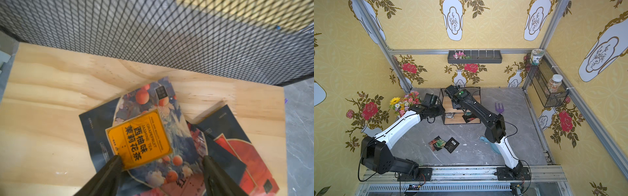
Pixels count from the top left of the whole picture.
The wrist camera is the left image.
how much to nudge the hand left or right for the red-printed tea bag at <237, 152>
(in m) Estimate: 0.074 m right.
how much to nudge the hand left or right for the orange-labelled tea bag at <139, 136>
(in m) Estimate: 0.019 m left.
